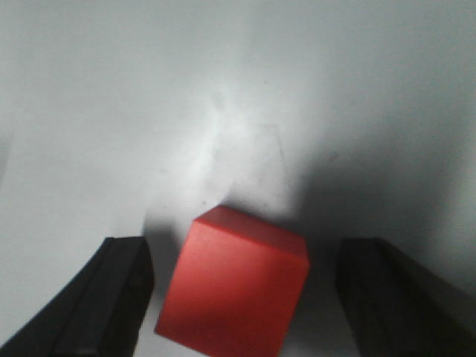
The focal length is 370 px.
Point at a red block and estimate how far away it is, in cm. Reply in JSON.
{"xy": [242, 268], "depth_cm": 9.3}
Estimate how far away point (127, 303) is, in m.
0.09
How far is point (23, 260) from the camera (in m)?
0.15
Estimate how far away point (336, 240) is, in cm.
12.4
